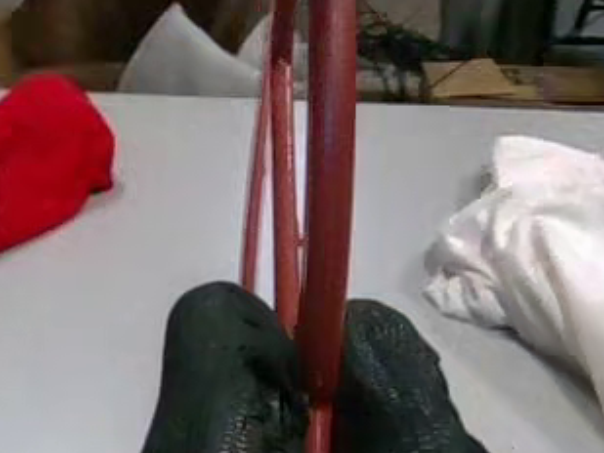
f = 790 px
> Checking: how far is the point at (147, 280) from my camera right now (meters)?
Around 0.462 m.
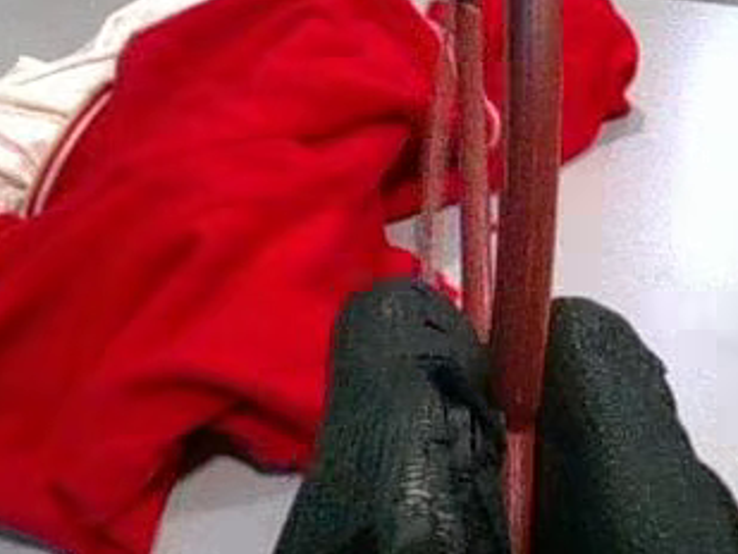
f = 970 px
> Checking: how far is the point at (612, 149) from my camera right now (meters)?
Around 0.490 m.
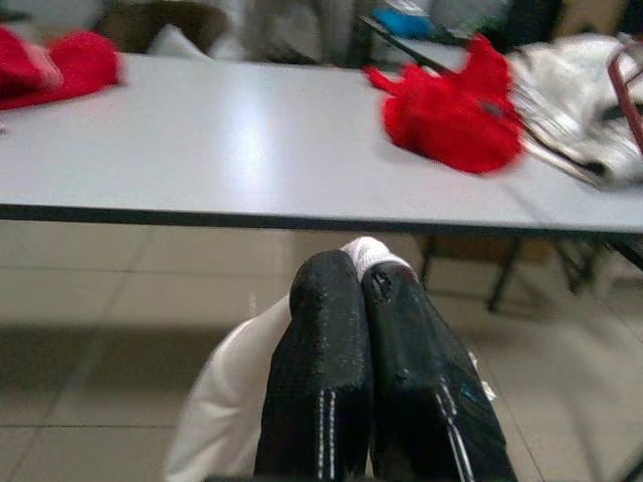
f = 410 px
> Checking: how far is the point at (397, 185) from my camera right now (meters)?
Around 0.425 m.
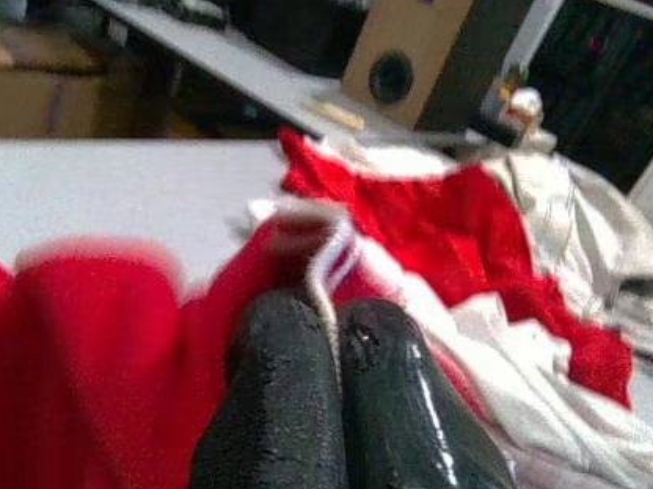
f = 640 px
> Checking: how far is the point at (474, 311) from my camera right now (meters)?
Around 0.597 m.
